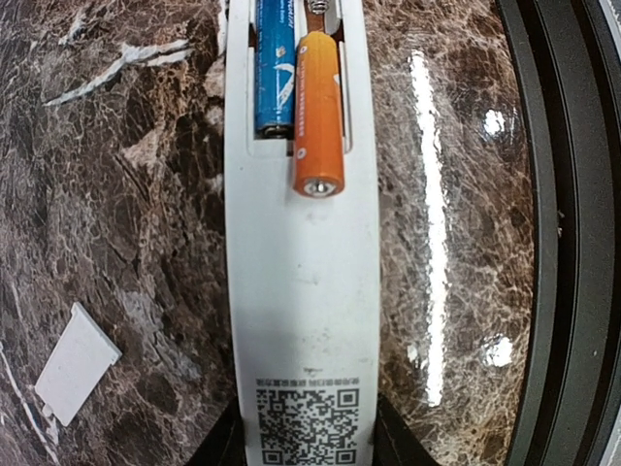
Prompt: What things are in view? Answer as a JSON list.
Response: ["white remote", "blue battery", "orange battery", "small white cover", "brown marbled surface", "black gripper fingers", "dark grooved edge"]

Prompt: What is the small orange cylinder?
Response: A battery

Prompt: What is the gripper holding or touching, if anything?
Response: The gripper's black fingers are at the end of the white remote with the QR code.

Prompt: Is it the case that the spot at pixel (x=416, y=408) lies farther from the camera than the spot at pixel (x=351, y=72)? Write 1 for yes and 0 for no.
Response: 1

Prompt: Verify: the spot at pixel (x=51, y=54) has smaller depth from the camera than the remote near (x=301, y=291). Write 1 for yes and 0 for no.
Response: 0

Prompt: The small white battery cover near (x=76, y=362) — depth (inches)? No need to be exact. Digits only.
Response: 4

